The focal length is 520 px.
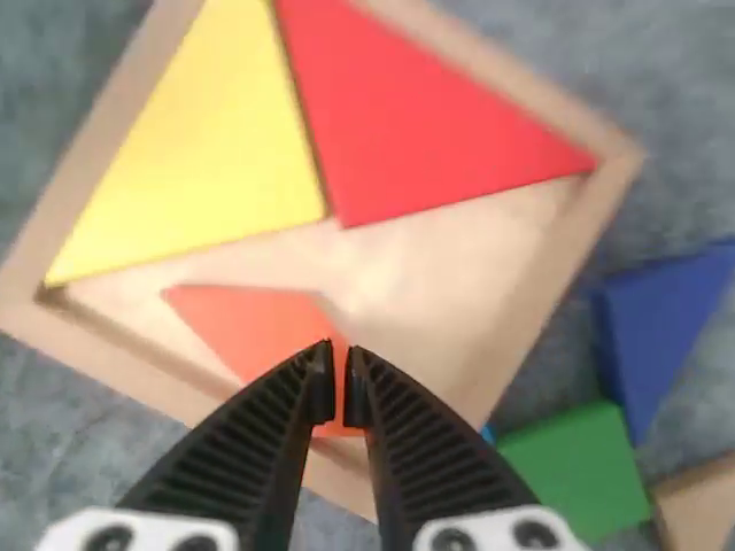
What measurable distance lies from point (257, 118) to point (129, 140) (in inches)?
1.20

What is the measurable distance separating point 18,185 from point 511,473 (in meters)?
0.132

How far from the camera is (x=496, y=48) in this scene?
13.8 cm

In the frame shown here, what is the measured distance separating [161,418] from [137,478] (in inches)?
0.68

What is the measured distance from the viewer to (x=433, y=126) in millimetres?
129

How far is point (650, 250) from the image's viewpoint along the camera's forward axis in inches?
5.73

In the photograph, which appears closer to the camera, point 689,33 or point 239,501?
point 239,501

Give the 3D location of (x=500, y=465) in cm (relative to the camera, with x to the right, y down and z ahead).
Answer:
(2.1, 3.2, 8.8)

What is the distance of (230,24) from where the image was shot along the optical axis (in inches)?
4.89

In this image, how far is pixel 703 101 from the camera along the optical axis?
0.473 feet

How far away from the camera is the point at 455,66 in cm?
12.9

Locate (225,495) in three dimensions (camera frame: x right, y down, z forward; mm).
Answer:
(-24, 34, 81)

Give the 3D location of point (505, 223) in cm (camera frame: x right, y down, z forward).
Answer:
(3.4, -1.4, 13.9)

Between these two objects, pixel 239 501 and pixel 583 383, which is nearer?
pixel 239 501

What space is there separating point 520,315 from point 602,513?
0.196 feet

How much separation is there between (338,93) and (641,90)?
84 millimetres

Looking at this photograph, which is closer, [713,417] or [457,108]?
[457,108]

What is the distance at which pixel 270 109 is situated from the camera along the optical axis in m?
0.126

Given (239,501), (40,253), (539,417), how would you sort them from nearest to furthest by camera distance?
(239,501), (40,253), (539,417)

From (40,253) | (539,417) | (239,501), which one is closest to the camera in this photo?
(239,501)

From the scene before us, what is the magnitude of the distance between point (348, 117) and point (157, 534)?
9.6 cm

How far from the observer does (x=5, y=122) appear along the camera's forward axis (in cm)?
12.9

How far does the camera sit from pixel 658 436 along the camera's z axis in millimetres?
151
